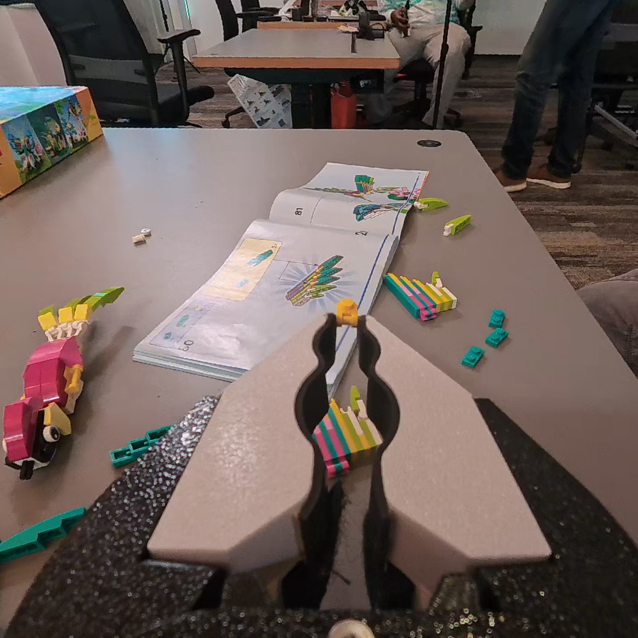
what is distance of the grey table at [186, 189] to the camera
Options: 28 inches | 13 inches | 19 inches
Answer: 19 inches
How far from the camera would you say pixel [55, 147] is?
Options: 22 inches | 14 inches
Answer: 22 inches
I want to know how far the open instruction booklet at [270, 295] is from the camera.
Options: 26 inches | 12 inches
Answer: 12 inches
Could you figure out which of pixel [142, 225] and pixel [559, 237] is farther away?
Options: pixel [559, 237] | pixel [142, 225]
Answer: pixel [559, 237]
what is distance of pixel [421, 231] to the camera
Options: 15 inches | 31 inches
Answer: 15 inches
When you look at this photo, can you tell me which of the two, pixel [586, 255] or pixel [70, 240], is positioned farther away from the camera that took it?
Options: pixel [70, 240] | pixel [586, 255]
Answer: pixel [586, 255]
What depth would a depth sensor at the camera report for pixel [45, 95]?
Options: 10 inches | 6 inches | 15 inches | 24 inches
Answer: 24 inches
